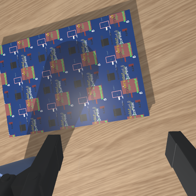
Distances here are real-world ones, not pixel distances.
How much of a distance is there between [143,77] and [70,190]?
214 millimetres

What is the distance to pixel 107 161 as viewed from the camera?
270 mm

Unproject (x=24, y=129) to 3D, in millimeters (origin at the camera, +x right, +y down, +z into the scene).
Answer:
(-122, 53, 292)

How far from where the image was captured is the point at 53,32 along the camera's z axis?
0.283 m

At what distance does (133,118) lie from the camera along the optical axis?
0.252 metres

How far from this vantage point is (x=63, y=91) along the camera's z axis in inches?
10.93

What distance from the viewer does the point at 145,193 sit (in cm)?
25.6

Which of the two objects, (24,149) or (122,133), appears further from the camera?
(24,149)

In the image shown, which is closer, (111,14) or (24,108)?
(111,14)

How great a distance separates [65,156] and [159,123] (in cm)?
15.9

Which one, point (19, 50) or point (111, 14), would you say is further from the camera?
point (19, 50)

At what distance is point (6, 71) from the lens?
0.302 metres

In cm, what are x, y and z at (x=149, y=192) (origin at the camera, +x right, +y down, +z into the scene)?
(7.7, 14.0, 25.4)

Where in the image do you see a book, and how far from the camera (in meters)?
(73, 77), 0.274 meters

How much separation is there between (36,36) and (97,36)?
0.340 ft

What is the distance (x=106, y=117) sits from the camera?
26.1cm

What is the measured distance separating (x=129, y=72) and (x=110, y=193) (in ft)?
0.617

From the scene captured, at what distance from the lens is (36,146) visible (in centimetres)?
29.7
